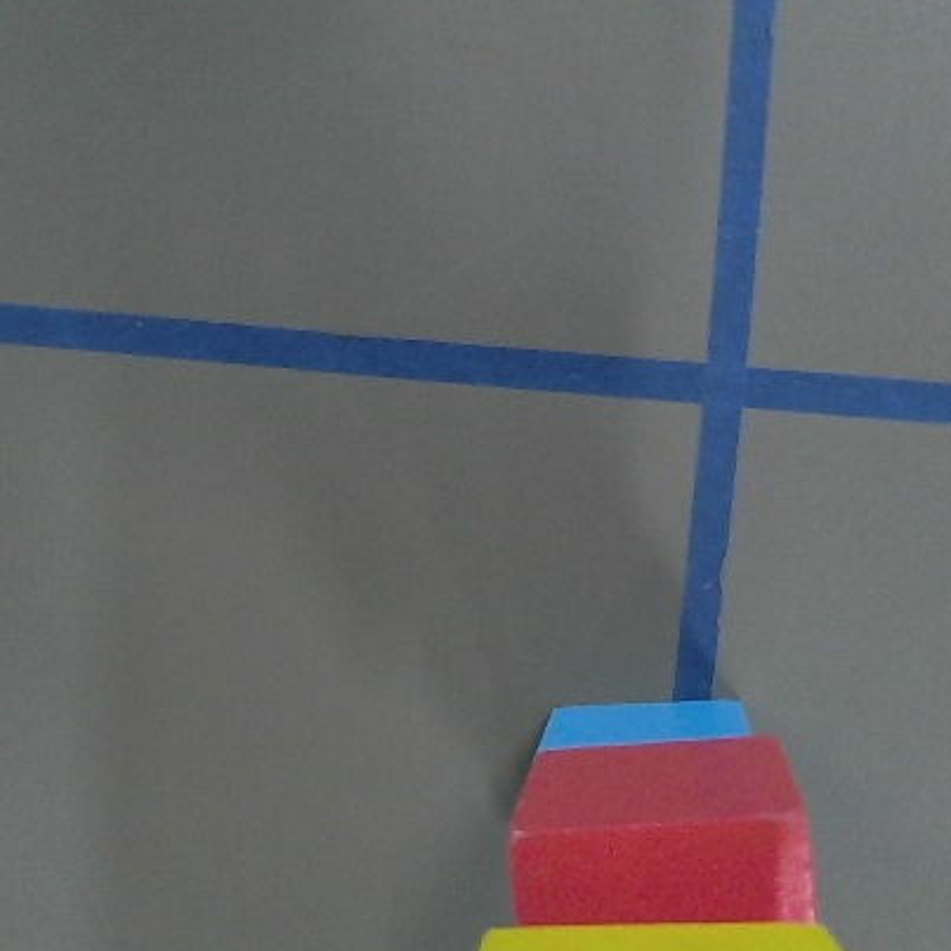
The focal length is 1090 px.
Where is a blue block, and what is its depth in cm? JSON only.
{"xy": [619, 725], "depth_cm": 26.3}
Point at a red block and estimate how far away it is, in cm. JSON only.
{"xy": [661, 831], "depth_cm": 18.9}
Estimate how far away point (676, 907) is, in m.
0.190
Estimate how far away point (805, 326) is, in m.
0.268
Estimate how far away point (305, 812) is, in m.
0.290
